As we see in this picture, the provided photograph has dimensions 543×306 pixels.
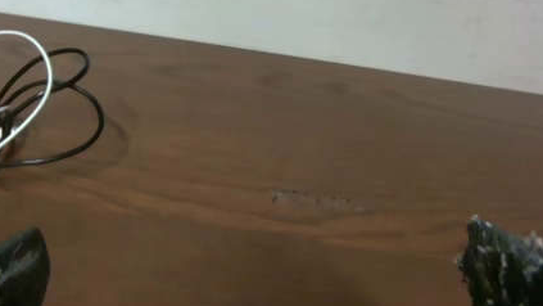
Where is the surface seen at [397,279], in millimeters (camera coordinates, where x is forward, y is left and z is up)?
(309, -89, -90)

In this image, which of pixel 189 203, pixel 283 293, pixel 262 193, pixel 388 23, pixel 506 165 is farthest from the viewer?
pixel 388 23

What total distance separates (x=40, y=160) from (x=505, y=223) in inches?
15.80

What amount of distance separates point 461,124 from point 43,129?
461 millimetres

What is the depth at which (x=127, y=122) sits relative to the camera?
0.405m

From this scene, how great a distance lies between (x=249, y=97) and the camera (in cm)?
48.2

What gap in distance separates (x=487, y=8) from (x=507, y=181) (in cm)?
24.6

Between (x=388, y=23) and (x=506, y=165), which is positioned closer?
(x=506, y=165)

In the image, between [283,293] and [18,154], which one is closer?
[283,293]

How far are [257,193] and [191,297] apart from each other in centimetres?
11.1

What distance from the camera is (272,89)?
1.655 feet

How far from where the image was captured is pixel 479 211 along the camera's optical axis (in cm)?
38.6

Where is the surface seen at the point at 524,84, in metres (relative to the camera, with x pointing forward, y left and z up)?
(0.602, -0.358, 0.098)

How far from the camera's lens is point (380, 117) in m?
0.491

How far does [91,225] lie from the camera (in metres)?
0.300

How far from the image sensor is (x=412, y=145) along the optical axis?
1.488 feet

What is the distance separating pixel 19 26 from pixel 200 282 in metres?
0.468

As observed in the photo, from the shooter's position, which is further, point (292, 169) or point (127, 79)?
point (127, 79)

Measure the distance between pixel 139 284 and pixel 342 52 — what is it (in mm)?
422

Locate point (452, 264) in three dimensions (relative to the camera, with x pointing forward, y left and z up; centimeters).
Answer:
(33.0, -13.7, -8.4)

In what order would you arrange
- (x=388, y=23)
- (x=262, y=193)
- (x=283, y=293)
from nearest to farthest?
(x=283, y=293) < (x=262, y=193) < (x=388, y=23)

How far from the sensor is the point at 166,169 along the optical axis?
361mm

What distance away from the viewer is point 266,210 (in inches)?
13.46
